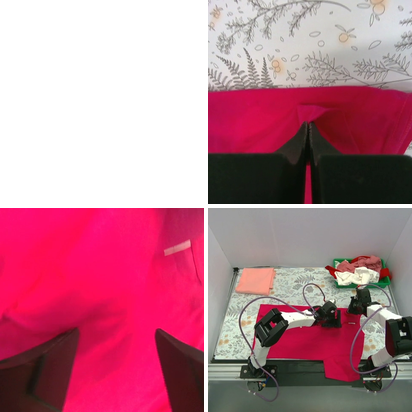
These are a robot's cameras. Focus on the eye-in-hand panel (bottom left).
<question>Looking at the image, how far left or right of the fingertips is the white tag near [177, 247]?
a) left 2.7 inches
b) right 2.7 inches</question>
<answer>b) right 2.7 inches</answer>
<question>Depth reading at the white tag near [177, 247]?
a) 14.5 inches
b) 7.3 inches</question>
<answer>b) 7.3 inches</answer>
